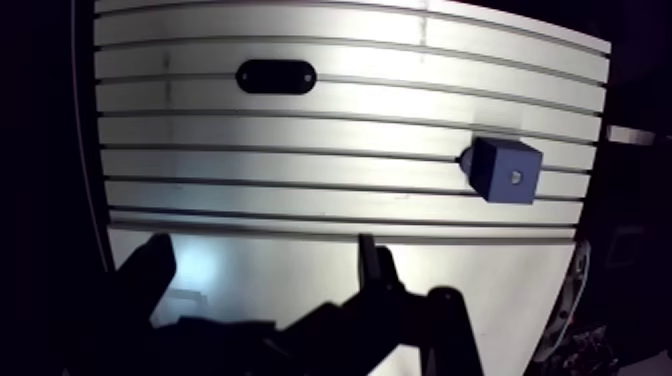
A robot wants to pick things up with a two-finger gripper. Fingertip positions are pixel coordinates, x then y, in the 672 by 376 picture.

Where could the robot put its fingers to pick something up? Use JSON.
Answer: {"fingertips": [[276, 50], [276, 103]]}

